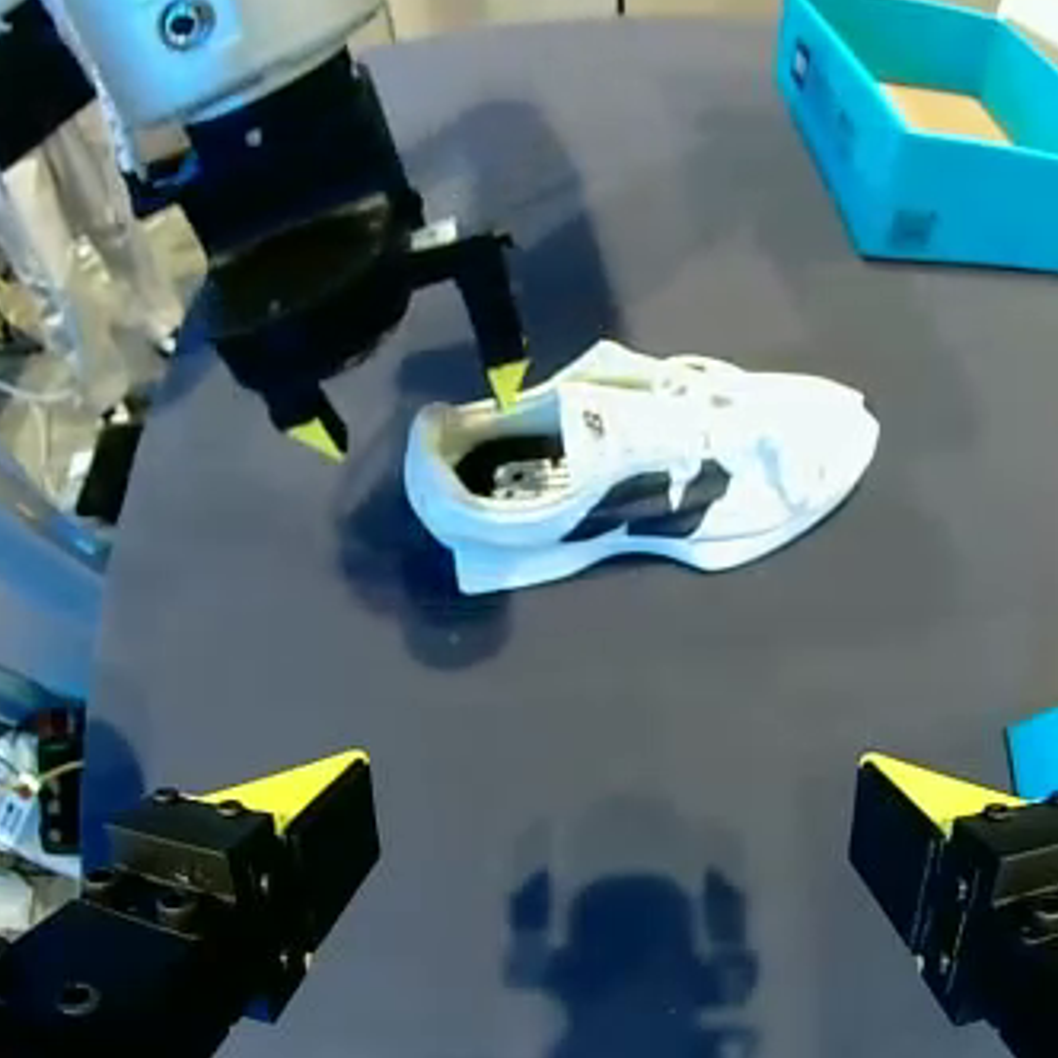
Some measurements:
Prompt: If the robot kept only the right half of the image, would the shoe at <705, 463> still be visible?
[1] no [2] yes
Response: [2] yes

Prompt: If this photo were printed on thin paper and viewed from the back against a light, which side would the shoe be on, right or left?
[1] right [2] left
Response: [2] left

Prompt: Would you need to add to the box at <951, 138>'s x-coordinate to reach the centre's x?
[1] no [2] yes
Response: [1] no

